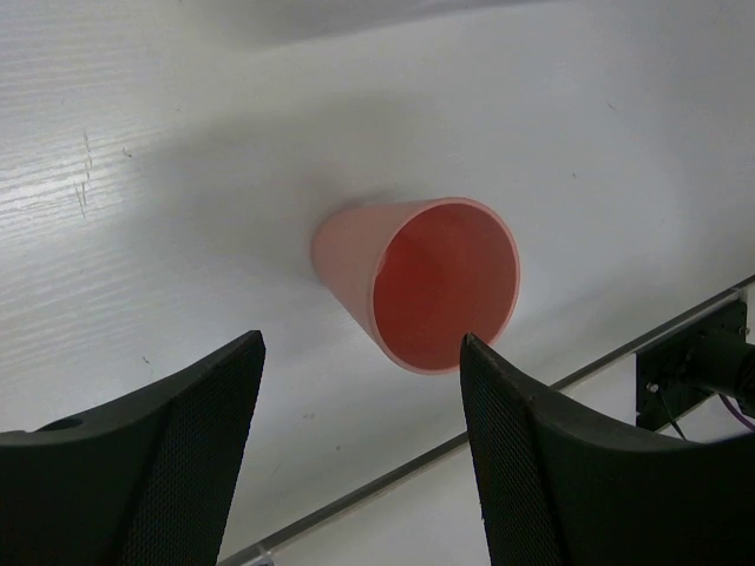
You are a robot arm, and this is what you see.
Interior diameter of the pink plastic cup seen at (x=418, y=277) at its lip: 8.0 cm
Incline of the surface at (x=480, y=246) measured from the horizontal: 76°
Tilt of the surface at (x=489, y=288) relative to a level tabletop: 79°
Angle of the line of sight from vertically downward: 28°
